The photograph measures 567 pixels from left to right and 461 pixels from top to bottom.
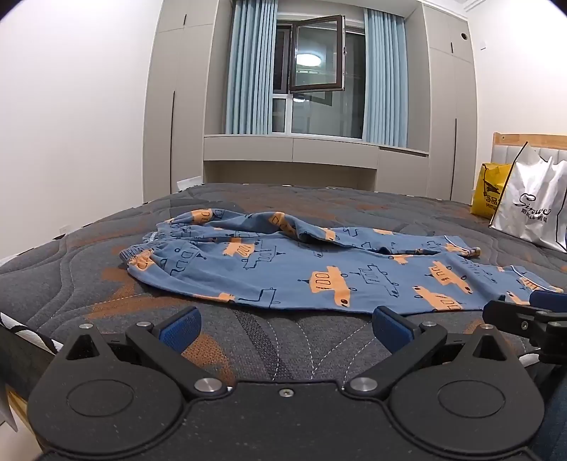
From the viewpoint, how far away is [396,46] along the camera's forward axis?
6.642 ft

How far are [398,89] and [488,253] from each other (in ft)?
7.89

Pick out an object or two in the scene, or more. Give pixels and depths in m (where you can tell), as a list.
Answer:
- open window (319,57)
- bed (106,294): 0.244 m
- yellow bag (491,190): 0.873 m
- white shopping bag (535,202)

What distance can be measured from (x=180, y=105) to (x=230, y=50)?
86.0 cm

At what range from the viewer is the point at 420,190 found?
204.2cm

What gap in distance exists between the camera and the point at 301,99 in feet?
8.19

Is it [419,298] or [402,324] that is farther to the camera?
[419,298]

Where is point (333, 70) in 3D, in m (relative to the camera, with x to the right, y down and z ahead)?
(0.440, -1.706, 2.183)

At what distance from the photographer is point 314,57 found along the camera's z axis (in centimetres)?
227.0

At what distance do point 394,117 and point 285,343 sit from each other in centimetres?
267.5

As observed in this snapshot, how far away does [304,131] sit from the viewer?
2603 millimetres

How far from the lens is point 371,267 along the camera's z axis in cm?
34.4

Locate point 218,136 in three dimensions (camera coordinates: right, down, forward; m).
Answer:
(-0.545, -0.842, 1.905)

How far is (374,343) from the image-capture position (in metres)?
0.21

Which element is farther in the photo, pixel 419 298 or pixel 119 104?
pixel 119 104

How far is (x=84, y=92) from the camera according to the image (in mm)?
1054

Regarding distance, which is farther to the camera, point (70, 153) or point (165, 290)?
point (70, 153)

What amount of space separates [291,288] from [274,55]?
8.543 ft
